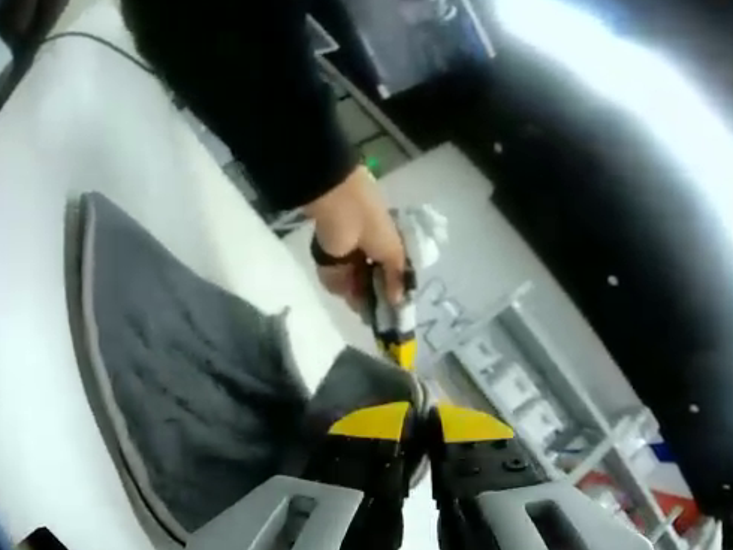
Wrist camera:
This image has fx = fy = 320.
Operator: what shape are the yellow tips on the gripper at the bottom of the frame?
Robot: tapered, roughly triangular
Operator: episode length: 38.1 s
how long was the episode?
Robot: 38.1 s
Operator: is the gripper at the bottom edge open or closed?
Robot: closed, or nearly so
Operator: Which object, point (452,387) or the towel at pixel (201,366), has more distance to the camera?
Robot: point (452,387)
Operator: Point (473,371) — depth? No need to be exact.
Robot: approx. 2.2 meters
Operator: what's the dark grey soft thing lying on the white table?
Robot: a cloth, looks like a towel
